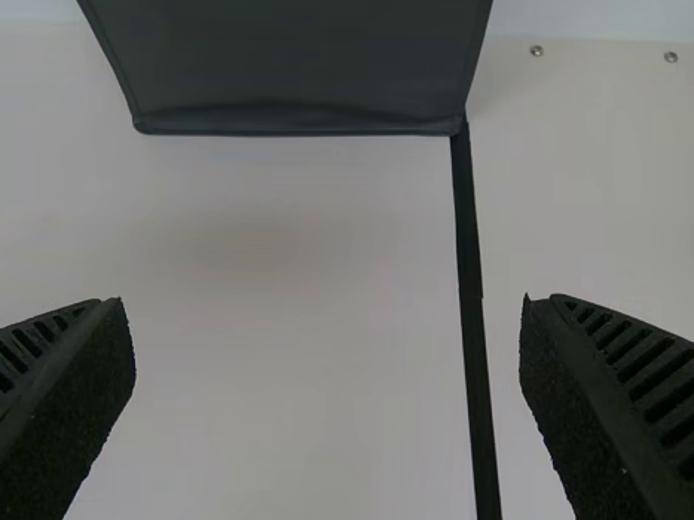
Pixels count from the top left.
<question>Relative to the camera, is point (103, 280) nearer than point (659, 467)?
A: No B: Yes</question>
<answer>A</answer>
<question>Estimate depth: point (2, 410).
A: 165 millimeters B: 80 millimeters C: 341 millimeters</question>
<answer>B</answer>
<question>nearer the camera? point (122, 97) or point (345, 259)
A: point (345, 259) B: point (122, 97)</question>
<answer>A</answer>
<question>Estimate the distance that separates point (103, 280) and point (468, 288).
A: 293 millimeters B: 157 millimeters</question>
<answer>A</answer>
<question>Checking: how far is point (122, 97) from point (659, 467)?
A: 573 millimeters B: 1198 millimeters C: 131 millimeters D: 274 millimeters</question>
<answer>A</answer>
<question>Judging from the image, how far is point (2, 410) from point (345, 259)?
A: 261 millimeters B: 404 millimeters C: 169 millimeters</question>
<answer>B</answer>
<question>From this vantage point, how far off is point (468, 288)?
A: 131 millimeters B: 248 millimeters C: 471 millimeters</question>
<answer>C</answer>
